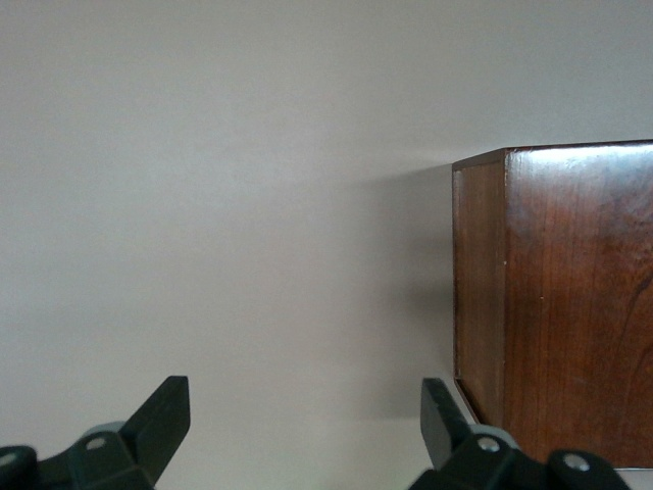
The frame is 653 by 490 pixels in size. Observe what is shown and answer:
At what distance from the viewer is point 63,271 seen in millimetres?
653

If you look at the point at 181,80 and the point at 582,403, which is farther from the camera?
the point at 181,80

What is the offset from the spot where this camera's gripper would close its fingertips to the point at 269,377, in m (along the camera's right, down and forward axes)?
(-0.089, 0.150, 0.492)

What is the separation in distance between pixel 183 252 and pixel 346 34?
417 mm

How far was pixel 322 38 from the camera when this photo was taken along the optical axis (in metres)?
0.578

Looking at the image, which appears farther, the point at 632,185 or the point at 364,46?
the point at 364,46

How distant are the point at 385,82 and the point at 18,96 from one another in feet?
1.875

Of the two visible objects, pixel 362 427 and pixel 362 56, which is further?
pixel 362 427

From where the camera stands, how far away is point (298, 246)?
0.623 meters

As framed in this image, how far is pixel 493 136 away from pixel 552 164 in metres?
0.219

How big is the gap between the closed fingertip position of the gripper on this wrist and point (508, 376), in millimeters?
326

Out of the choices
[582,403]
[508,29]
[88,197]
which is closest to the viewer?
[582,403]

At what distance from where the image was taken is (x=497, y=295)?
423 mm

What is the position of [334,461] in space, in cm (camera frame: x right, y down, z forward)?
(0.7, 36.2, 67.1)

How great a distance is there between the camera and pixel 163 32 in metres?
0.591

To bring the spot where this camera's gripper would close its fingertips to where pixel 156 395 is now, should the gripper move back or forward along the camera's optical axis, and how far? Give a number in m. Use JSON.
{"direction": "back", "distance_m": 0.033}

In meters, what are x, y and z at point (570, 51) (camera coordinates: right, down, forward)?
(0.344, -0.282, 0.559)

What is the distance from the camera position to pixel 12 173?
0.635m

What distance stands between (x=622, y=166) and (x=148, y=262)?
2.113 ft

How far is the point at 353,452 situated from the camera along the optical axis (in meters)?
0.666

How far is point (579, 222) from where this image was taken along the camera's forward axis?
0.387 m

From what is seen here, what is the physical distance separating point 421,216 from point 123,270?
488mm

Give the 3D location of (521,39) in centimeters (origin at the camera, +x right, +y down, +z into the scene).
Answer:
(27.5, -30.1, 56.1)

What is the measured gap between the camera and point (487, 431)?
0.145 m

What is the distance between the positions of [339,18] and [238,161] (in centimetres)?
25.7

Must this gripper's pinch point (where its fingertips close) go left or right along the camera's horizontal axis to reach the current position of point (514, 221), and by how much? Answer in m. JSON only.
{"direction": "right", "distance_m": 0.194}

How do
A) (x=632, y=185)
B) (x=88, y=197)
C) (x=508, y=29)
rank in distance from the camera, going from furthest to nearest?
(x=88, y=197)
(x=508, y=29)
(x=632, y=185)
